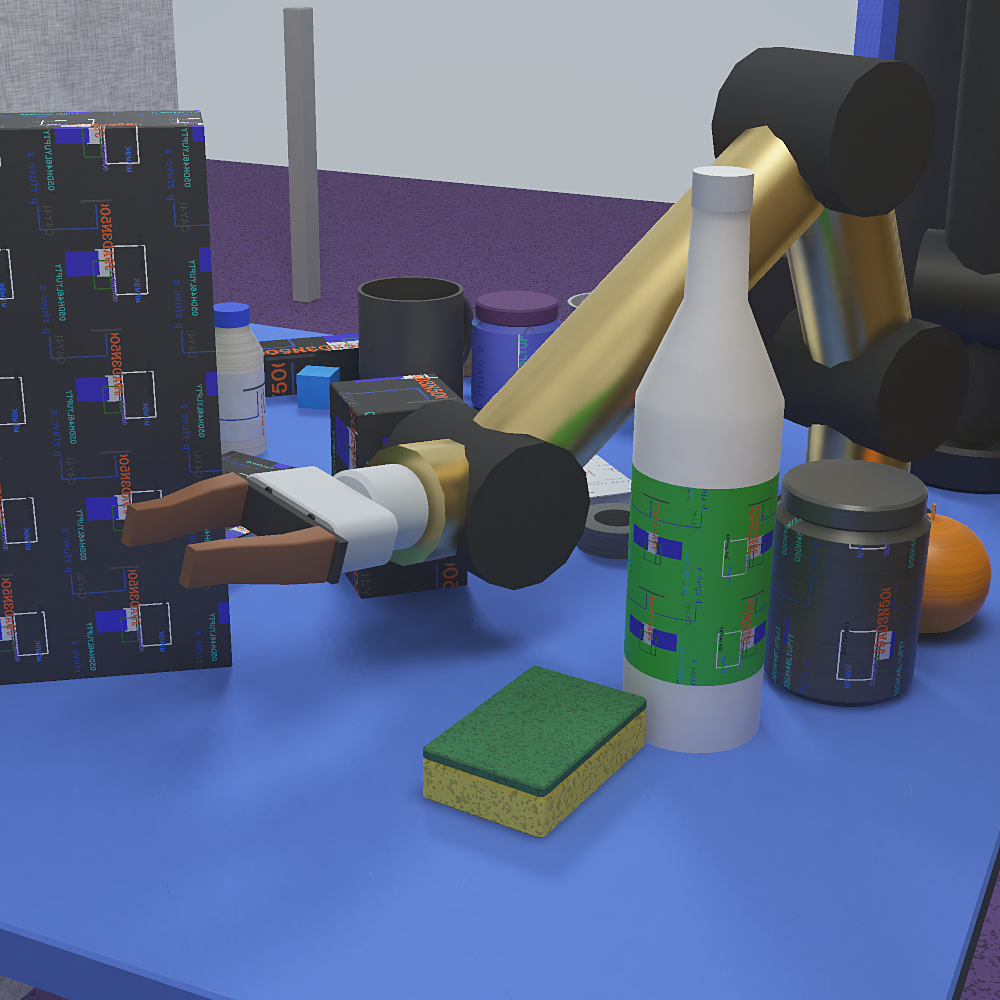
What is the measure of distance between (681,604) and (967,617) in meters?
0.240

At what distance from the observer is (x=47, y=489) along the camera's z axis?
88.4 cm

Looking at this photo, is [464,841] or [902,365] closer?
[464,841]

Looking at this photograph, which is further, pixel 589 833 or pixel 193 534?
pixel 193 534

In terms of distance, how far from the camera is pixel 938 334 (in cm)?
101.4

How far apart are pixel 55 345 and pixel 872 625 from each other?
466 millimetres

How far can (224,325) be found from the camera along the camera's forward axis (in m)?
1.254

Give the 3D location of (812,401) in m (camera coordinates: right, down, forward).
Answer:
(0.202, -0.064, 1.045)

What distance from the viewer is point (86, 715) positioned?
888mm

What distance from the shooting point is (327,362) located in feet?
4.737

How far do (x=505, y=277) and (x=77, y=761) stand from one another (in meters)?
3.893

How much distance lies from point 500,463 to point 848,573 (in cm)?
20.0

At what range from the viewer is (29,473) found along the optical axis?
0.879 m

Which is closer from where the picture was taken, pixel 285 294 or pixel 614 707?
pixel 614 707

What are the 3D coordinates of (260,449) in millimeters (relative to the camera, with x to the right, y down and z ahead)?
(-192, -40, 1293)

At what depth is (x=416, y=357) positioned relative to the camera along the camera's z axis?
53.18 inches

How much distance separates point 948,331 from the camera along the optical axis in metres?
1.019

